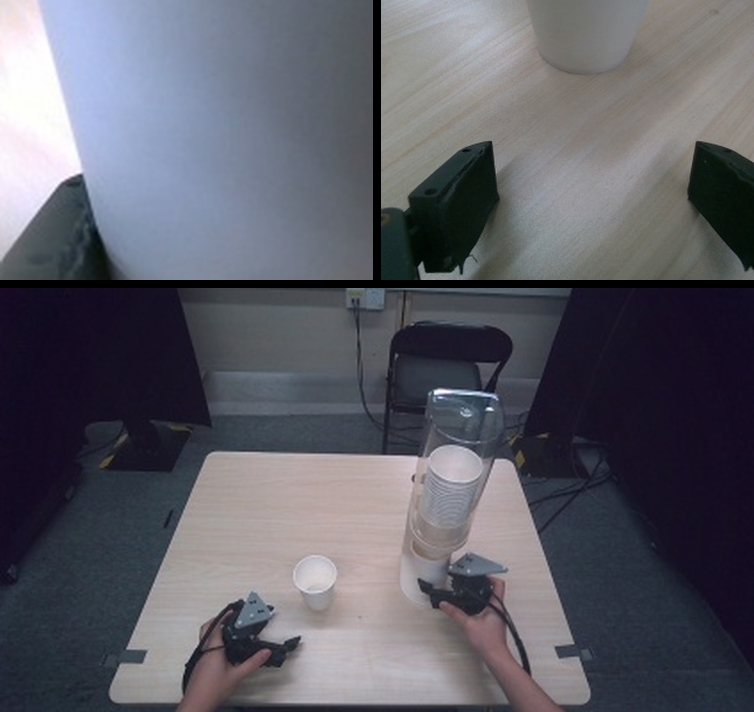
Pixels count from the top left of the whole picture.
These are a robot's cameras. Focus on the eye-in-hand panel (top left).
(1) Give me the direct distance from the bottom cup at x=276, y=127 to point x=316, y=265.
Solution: 0.020 metres
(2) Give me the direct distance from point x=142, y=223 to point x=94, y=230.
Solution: 0.020 metres
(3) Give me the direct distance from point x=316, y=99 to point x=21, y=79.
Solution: 0.179 metres
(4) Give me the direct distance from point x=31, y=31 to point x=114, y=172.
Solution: 0.183 metres
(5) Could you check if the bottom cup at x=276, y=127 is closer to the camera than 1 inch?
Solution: no
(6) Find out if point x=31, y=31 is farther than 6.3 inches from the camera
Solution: yes
